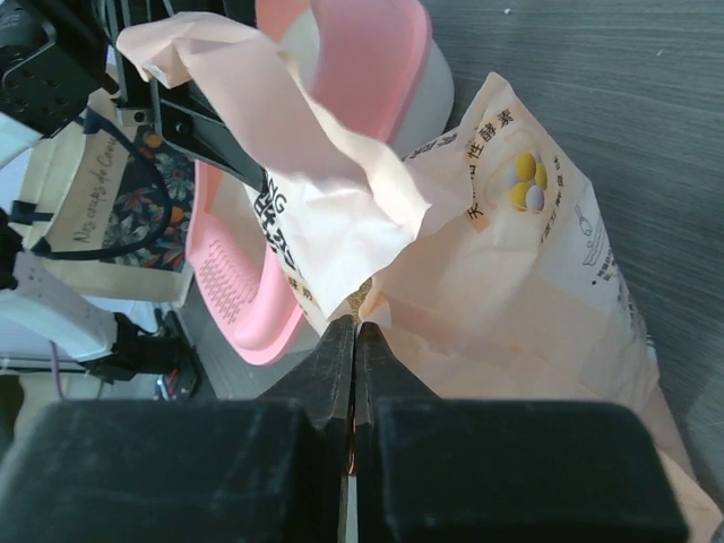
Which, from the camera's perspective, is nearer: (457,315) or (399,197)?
(399,197)

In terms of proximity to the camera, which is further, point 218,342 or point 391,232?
point 218,342

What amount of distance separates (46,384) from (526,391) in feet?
3.696

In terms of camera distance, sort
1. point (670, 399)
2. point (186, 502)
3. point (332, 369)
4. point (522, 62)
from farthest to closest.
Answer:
point (522, 62) > point (670, 399) > point (332, 369) > point (186, 502)

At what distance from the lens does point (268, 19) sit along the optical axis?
466 mm

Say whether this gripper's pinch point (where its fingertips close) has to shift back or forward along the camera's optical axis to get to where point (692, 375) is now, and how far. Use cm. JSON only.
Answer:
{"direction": "forward", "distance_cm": 8.9}

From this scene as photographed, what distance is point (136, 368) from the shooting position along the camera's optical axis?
26.15 inches

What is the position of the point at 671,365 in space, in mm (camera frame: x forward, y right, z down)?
(246, 172, 53)

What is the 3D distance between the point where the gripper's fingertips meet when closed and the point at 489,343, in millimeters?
47

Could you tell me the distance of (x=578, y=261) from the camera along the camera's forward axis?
0.545ft

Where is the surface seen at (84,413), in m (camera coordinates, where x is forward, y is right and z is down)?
(0.034, -0.022, 0.011)

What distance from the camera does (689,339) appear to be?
0.242 m

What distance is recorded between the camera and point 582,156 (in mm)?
308

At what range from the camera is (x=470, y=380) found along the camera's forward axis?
15.4 cm

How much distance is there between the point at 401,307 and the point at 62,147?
868mm

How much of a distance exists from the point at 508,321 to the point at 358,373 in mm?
79

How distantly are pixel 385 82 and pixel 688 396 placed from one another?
0.282 meters

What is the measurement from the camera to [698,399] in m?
0.234

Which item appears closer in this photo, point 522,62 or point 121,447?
point 121,447

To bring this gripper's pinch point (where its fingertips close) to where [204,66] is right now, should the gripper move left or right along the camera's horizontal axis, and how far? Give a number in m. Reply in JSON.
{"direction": "left", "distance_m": 0.046}

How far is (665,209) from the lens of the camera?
0.263 metres

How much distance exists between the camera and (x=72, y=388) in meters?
0.940

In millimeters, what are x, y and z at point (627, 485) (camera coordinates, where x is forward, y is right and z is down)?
(31, 18, 15)

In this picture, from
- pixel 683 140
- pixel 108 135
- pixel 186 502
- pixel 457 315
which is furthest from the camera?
pixel 108 135

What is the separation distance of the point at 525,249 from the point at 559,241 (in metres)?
0.021

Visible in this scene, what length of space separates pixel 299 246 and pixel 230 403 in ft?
0.396

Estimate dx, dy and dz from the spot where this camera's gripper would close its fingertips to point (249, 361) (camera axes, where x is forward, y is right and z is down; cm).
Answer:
(27.0, -10.5, 6.8)
